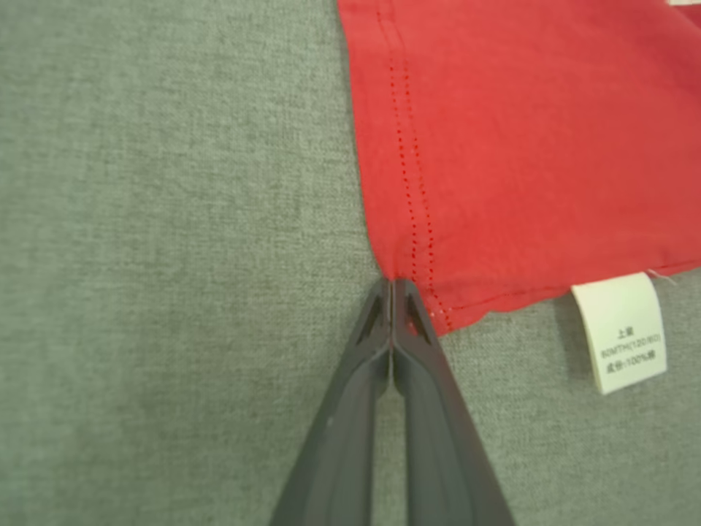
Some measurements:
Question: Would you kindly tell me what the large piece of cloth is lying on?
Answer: It is lying on a grey-green surface with a woven texture.

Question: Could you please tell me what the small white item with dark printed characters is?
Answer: It is a label attached to the edge of the cloth.

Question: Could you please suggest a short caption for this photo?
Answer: Gripper at the corner of red fabric

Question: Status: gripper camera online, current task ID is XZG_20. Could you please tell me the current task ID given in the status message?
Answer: XZG_20

Question: closest to cam between the surface at (663,411) and the surface at (25,288)? Return JSON.
Answer: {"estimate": "surface at (25,288)"}

Question: From this vantage point, how far off is the white rectangular care label seen at (620,332)? [cm] Return JSON.
Answer: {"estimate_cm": 9.5}

Question: Along the viewing direction, how far away is the surface at (242,196)? [cm] Return JSON.
Answer: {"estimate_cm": 9.0}

